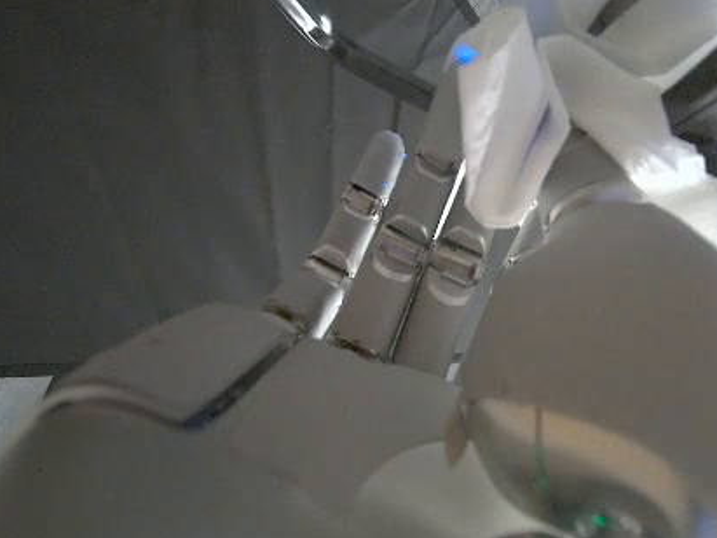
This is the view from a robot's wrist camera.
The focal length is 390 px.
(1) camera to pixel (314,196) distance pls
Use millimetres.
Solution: 618 mm.
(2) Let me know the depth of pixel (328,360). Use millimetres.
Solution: 71 mm.
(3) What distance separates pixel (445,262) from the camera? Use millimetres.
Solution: 113 mm.
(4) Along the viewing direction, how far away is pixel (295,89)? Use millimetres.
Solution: 528 mm.
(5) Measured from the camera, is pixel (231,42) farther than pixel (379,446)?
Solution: Yes.
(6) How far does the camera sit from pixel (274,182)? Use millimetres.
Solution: 602 mm.
